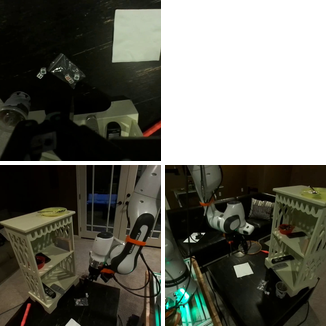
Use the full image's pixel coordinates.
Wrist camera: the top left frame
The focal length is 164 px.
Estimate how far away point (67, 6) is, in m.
0.477
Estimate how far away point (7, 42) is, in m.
0.520
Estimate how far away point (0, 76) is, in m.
0.574
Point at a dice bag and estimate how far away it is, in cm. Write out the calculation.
Pixel: (66, 69)
Endpoints: (53, 60), (77, 82)
Apparent size = sqrt((77 - 53)**2 + (82 - 60)**2) = 33 px
Actual size ~ 11.2 cm
Distance from the camera = focal length * actual size / apparent size = 164 * 11.2 / 33 = 55.7 cm
